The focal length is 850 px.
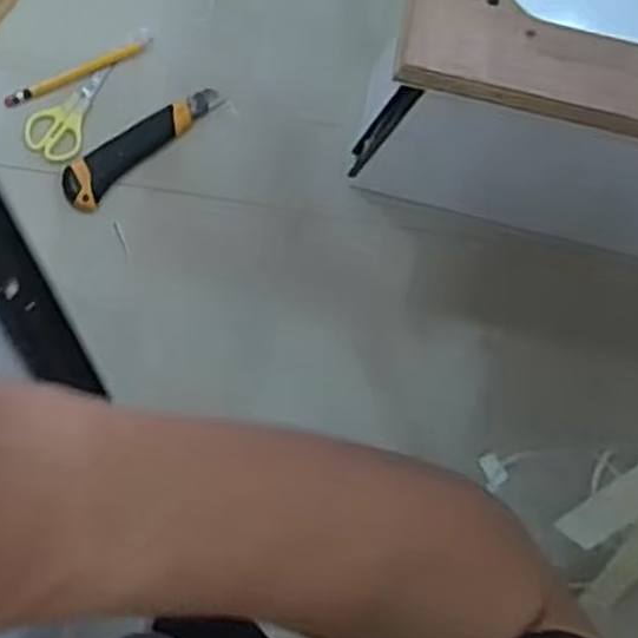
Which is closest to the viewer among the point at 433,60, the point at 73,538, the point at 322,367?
the point at 73,538

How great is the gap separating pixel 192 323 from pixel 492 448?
0.841ft

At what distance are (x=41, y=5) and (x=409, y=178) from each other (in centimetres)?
37.0

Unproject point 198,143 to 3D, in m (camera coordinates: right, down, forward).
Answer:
(-0.104, -0.153, 0.742)

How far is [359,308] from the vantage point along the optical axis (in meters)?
0.75

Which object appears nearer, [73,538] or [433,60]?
[73,538]

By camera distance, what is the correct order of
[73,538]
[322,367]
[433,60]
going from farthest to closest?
[322,367]
[433,60]
[73,538]

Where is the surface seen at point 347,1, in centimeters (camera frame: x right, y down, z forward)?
(3.0, -30.0, 79.6)

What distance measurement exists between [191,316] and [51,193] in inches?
6.21

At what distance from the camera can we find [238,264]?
74.0 centimetres

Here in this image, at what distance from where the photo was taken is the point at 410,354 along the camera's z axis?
2.491ft

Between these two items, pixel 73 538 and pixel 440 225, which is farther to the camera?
pixel 440 225

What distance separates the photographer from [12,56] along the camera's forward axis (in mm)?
713

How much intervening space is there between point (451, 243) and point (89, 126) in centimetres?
32.7

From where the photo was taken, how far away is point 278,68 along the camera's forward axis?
76.9 cm

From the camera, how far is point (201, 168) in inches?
29.18

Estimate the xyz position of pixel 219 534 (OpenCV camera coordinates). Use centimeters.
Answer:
(-2.7, 5.5, 23.6)

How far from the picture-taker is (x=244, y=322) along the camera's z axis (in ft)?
2.42

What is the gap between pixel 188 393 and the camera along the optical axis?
0.71 m

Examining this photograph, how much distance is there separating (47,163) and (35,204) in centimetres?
4.4

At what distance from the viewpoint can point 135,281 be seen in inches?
28.11

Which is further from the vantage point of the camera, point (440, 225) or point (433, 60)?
point (440, 225)

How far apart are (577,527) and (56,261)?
1.357ft
